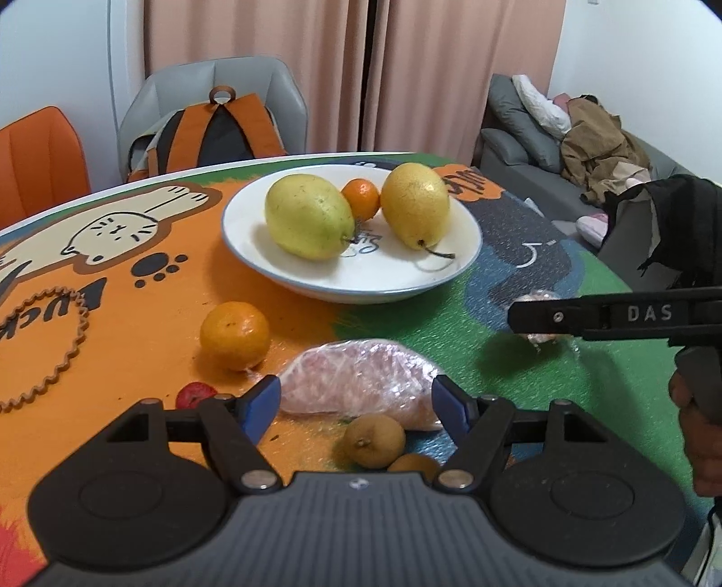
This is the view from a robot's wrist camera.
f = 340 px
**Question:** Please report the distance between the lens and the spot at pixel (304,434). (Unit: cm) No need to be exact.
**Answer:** 16 cm.

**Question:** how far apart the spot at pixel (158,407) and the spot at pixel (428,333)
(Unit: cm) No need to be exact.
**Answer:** 18 cm.

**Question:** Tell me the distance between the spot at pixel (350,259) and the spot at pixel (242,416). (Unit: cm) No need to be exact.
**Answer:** 18 cm.

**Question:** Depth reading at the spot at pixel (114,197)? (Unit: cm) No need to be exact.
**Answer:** 35 cm.

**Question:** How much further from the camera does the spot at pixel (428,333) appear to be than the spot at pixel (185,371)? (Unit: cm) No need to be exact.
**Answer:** 4 cm.

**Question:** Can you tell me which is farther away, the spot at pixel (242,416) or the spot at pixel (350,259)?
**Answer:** The spot at pixel (350,259).

